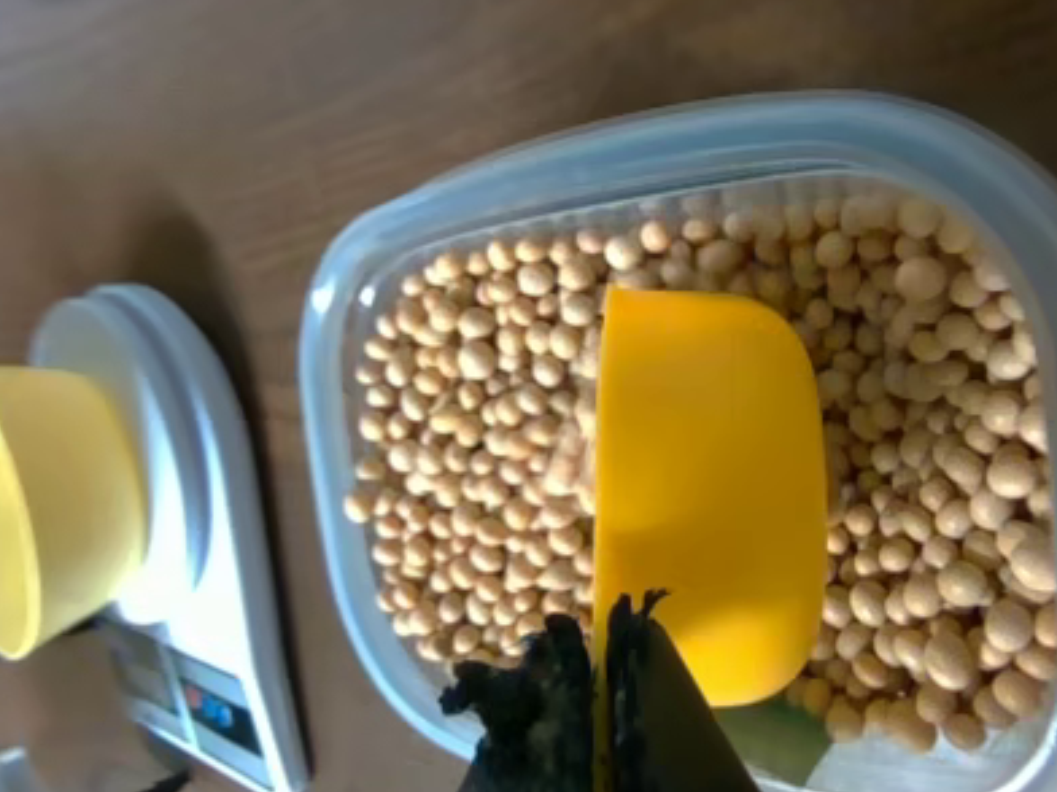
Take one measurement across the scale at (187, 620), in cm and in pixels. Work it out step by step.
True span ≈ 22.2 cm
Opposite edges: (109, 287), (241, 781)
Apparent span = √((241 − 109)² + (781 − 287)²) = 511 px
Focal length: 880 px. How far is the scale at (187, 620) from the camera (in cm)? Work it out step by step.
Distance from the camera = focal length × true span ÷ apparent span = 880 × 22.2 ÷ 511 = 38.2 cm
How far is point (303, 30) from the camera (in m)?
0.297
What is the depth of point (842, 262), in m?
0.147
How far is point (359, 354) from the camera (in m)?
0.198
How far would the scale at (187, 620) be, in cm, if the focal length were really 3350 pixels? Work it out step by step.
Distance from the camera = focal length × true span ÷ apparent span = 3350 × 22.2 ÷ 511 = 145.5 cm
